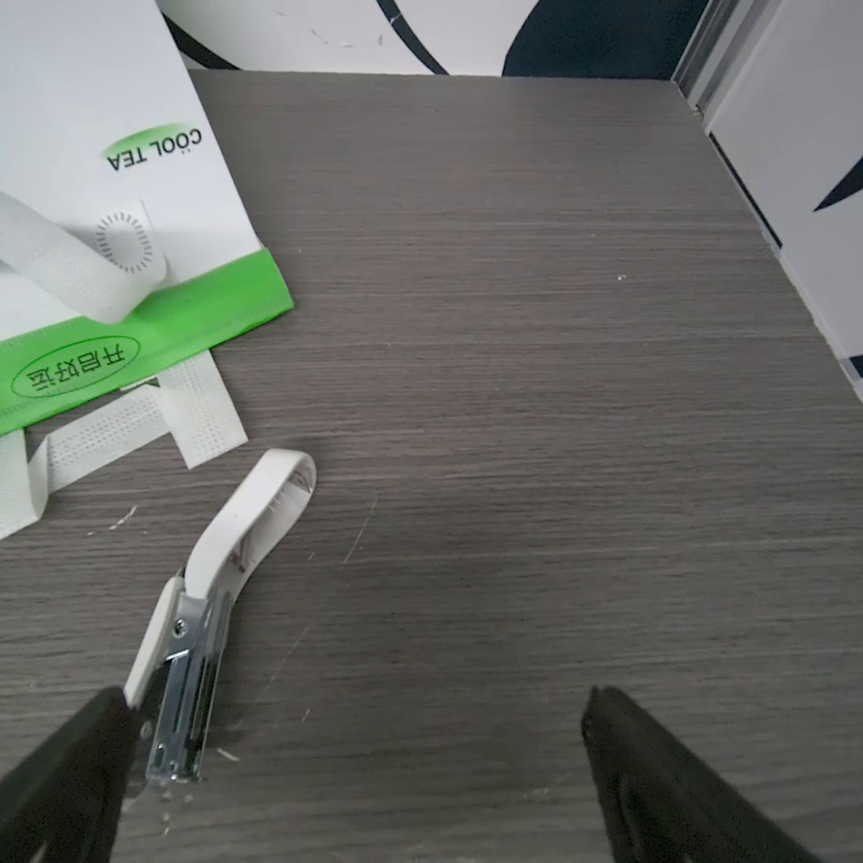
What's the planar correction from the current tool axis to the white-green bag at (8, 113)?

To center the white-green bag at (8, 113) on the tool axis, the gripper moves 158 mm to the left and 111 mm up.

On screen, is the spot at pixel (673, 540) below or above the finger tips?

In the picture, the spot at pixel (673, 540) is above the finger tips.

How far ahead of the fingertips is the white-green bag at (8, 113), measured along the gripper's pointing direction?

The white-green bag at (8, 113) is 177 mm ahead.

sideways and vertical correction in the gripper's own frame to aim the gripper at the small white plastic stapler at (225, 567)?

The gripper should go 53 mm to the left and 25 mm down.

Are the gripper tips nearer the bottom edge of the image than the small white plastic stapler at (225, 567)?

Yes.

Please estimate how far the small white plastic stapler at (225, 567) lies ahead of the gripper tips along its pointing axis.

68 mm more.

